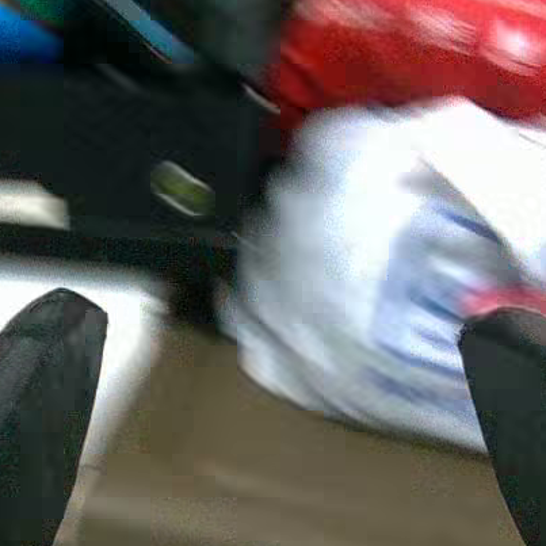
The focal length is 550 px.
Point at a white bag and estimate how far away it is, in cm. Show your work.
Position in the image: (413, 221)
Edges: (429, 437), (496, 119)
Size in the image = √((496 − 429)² + (437 − 119)²) = 325 px
Actual size ≈ 21.4 cm
Distance from the camera = focal length × actual size / size in the image = 550 × 21.4 / 325 = 36.2 cm
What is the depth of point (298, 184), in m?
0.400
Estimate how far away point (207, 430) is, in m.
0.330
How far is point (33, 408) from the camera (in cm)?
6.6
